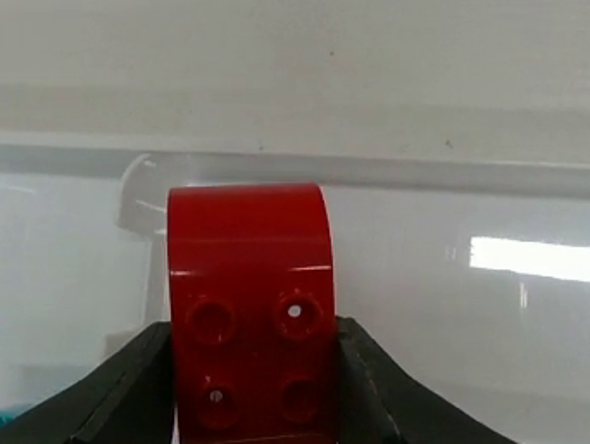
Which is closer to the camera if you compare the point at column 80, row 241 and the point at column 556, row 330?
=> The point at column 556, row 330.
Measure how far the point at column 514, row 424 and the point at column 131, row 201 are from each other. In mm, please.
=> 129 mm.
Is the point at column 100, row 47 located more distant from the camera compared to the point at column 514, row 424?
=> Yep.
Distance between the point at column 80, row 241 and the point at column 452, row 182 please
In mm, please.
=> 131 mm.
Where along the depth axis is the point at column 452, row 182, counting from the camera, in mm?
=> 209 mm.
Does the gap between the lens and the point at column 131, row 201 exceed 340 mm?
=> Nope.
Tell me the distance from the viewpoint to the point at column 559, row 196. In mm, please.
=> 201 mm.
